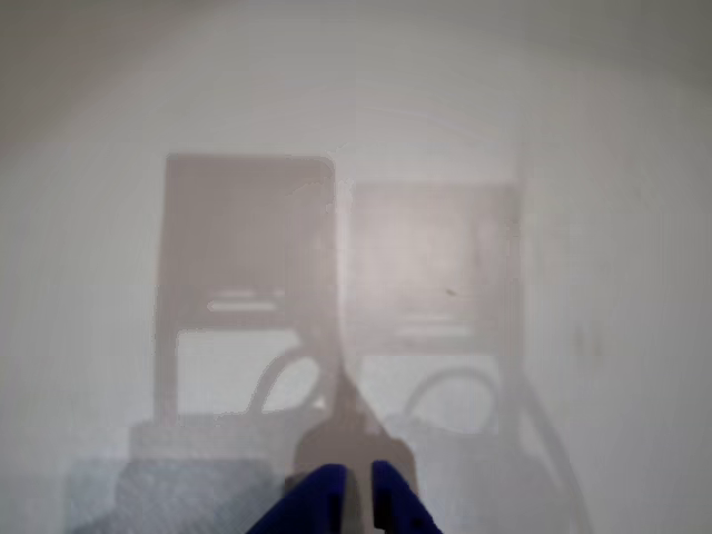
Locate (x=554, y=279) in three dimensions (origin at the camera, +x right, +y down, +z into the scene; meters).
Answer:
(0.056, 0.002, 0.108)

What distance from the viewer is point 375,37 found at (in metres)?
0.118

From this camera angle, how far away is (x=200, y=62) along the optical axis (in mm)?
114

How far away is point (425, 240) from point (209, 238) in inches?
2.34

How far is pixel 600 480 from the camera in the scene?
0.099 meters

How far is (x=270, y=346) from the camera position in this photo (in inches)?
3.97

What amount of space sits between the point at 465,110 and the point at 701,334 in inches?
3.62

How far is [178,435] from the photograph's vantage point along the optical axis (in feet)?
0.315

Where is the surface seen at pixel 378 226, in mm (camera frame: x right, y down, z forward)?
(7, -13, 108)

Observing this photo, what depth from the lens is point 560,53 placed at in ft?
0.393

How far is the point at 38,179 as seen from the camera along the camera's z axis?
10.6 cm

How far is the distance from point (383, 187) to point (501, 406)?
0.220ft

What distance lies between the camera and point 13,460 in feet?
0.306

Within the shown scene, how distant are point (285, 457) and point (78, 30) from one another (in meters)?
0.136

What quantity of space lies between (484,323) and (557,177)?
49 mm

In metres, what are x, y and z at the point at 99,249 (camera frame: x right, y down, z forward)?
(-0.068, -0.006, 0.103)

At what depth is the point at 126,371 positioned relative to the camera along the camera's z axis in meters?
0.098

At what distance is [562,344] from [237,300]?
88mm
